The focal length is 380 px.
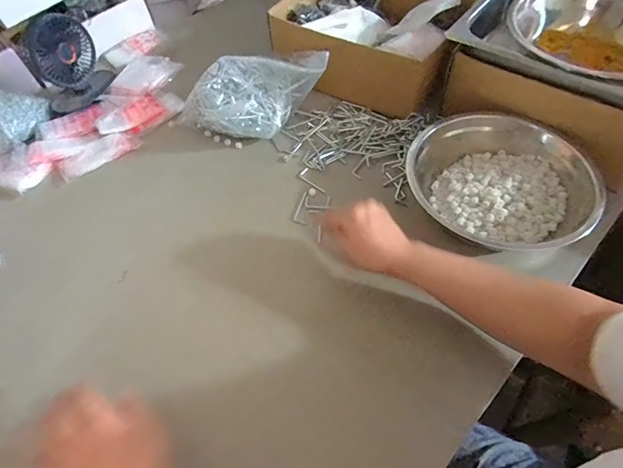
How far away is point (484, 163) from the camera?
58.8cm

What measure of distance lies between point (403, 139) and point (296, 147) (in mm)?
184

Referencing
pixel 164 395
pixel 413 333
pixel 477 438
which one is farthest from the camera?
pixel 477 438

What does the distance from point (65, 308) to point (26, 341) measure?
0.058 metres

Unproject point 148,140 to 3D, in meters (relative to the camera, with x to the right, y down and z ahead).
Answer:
(-0.290, -0.166, 0.683)

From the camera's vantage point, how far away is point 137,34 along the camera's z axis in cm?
88.1

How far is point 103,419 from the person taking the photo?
1.234ft

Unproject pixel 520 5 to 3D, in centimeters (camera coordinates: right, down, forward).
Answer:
(31.9, -34.9, 58.5)

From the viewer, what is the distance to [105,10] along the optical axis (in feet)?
2.755

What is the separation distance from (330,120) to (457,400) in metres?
0.498

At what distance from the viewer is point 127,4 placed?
86.2cm

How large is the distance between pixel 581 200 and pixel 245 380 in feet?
1.639

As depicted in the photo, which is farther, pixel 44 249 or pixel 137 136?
pixel 137 136

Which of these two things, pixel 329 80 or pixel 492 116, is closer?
pixel 492 116

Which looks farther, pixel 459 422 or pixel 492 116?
pixel 492 116

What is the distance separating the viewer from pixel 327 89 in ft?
2.385

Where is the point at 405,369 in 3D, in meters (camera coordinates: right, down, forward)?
(0.118, 0.170, 0.480)

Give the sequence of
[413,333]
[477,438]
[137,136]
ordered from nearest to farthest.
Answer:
[413,333], [477,438], [137,136]

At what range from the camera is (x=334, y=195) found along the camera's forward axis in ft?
1.999

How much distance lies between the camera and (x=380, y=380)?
48.0 cm

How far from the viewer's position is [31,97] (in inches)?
29.07

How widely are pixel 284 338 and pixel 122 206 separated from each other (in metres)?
0.347

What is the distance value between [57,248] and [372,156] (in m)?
0.516
